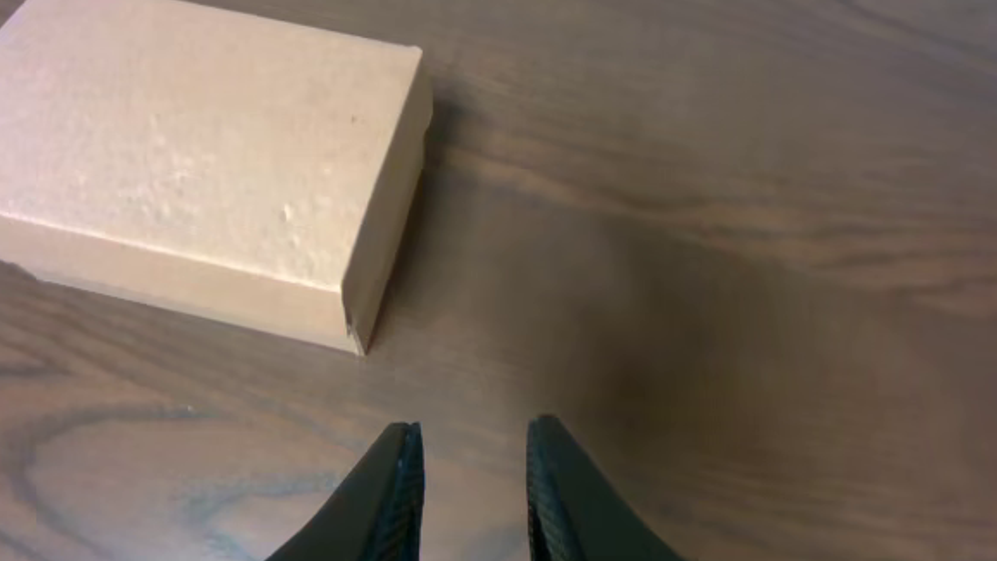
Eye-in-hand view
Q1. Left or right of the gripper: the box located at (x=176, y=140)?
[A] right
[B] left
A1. B

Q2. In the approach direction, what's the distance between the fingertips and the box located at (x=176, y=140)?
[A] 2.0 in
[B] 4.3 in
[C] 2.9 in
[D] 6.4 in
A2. D

